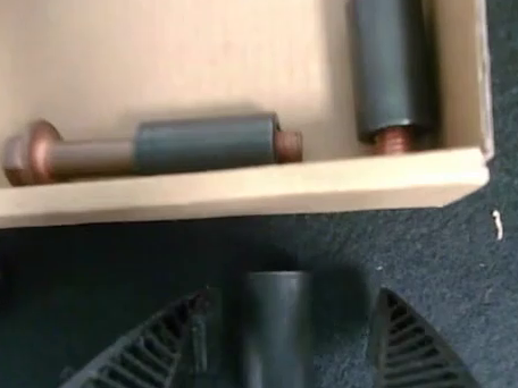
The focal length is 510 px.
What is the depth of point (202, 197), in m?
0.102
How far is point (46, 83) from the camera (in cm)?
16.1
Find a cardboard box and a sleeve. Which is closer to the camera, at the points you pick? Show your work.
Cardboard box: at (219, 195), depth ≈ 10.1 cm
Sleeve: at (277, 345), depth ≈ 12.9 cm
Comparison: 10.1 < 12.9
Answer: cardboard box
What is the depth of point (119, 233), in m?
0.156
